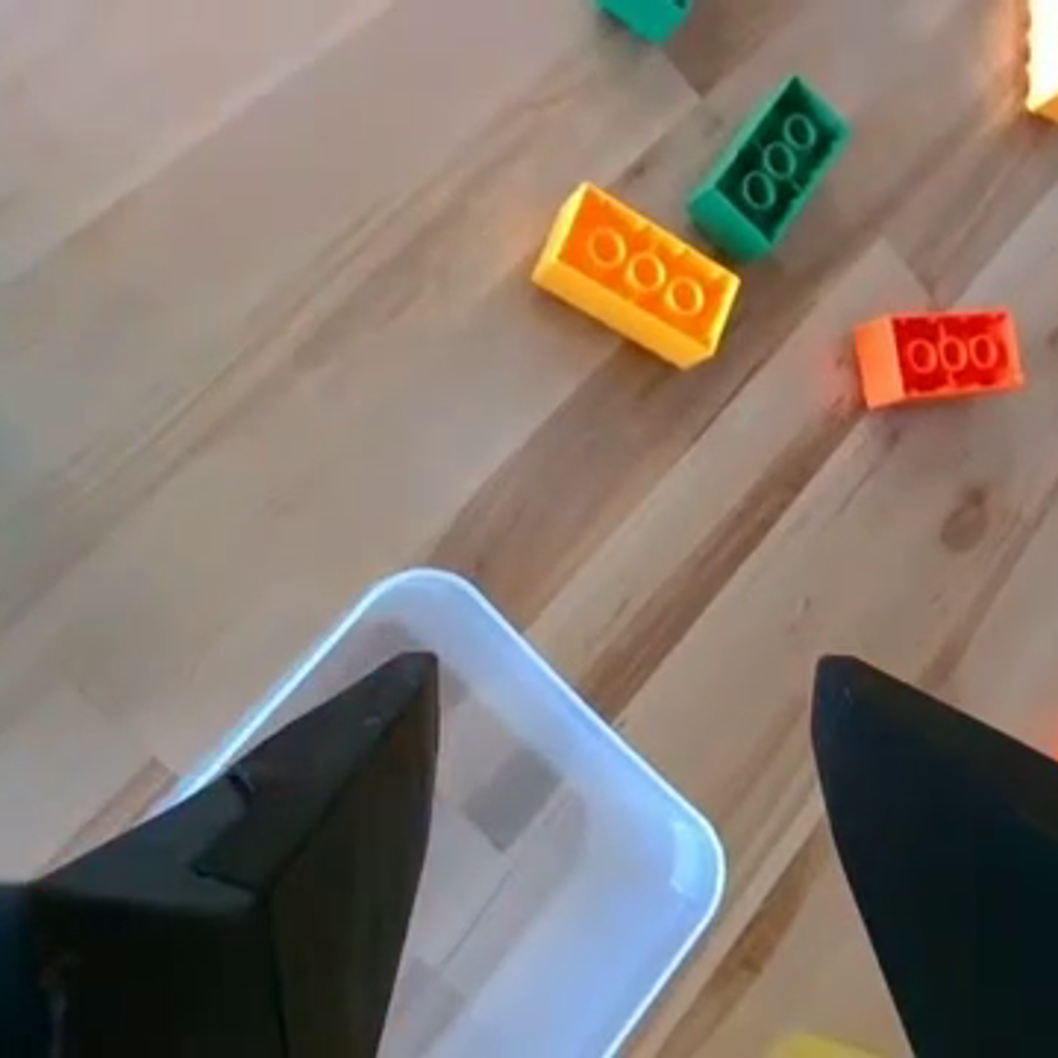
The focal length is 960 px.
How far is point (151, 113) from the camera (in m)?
0.287
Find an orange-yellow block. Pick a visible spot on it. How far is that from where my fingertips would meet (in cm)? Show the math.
Where the fingertips would meet: at (644, 704), depth ≈ 11.0 cm
Orange-yellow block: at (618, 265), depth ≈ 32.1 cm
Forward = object depth - fingertip depth = 32.1 - 11.0 = 21.1 cm
Right of the fingertips ≈ 1.1 cm
Down from the fingertips ≈ -11.1 cm
Total distance = √(forward² + right² + down²) = √(21.1² + 1.1² + (-11.1)²) = 23.9 cm
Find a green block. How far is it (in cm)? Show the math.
Pixel: (768, 171)
Opposite edges: (729, 142), (808, 198)
Apparent size = √((808 - 729)² + (198 - 142)²) = 97 px
Physical size ≈ 3.7 cm
Depth = focal length × physical size / apparent size = 960 × 3.7 / 97 = 36.6 cm
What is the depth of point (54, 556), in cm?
26.7
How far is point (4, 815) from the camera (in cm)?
25.8
